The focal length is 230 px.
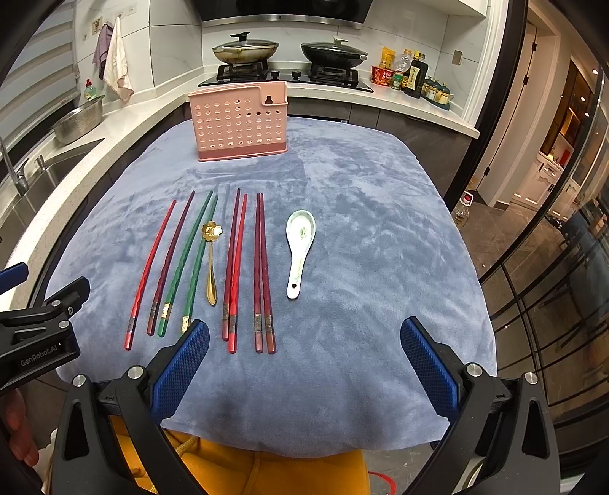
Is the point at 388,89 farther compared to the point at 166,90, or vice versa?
the point at 388,89

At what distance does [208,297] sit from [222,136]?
31.8 cm

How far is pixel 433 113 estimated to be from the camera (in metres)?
0.769

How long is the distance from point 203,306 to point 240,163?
0.292 metres

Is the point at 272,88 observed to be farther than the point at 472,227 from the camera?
No

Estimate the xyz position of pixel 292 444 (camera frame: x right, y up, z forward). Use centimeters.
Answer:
(-1.2, -16.9, 16.2)

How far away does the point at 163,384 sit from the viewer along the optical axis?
0.205ft

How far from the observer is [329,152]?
1.491 ft

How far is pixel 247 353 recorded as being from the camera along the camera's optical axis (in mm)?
213

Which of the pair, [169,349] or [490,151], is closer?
[169,349]

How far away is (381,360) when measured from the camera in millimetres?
213

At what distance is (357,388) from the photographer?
0.642 ft

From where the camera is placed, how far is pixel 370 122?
83.9 centimetres

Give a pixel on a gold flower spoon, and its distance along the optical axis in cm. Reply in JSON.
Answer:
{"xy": [211, 259], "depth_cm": 27.8}

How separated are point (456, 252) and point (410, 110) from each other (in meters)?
0.775

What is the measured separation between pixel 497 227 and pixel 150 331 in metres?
2.490

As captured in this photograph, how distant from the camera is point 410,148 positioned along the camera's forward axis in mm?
923

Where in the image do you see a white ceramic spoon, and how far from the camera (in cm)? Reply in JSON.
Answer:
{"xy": [300, 248], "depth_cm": 29.2}

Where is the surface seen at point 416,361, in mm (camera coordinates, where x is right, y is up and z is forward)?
(50, -47, 91)

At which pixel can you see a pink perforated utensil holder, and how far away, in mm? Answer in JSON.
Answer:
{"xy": [240, 120], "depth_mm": 374}
